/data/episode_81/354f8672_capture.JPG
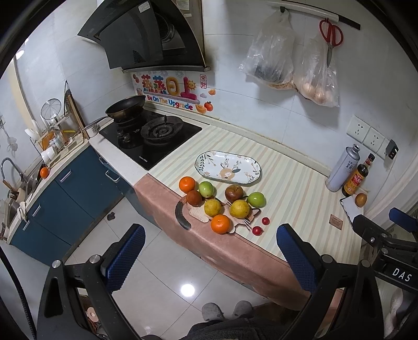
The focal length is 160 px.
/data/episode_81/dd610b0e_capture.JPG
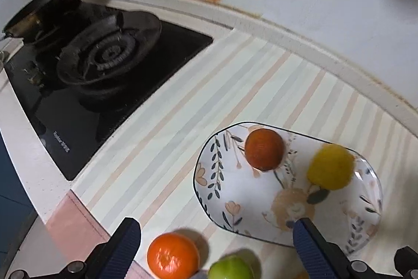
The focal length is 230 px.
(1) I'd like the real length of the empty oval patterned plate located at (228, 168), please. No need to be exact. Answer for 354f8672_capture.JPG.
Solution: 11 inches.
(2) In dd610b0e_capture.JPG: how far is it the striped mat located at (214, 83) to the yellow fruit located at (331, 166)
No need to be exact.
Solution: 10 inches.
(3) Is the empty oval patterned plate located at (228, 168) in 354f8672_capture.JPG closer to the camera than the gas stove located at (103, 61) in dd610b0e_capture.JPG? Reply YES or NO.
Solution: NO.
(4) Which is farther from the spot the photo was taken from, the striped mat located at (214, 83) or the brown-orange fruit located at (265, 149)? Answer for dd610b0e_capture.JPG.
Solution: The striped mat.
